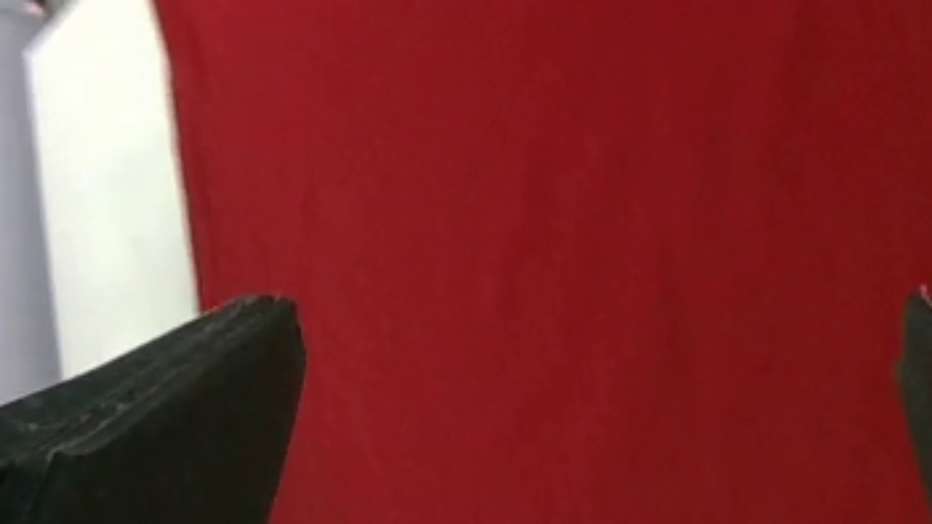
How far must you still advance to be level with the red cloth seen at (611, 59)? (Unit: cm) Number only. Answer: 16.3
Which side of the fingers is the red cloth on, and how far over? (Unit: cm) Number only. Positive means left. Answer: -0.6
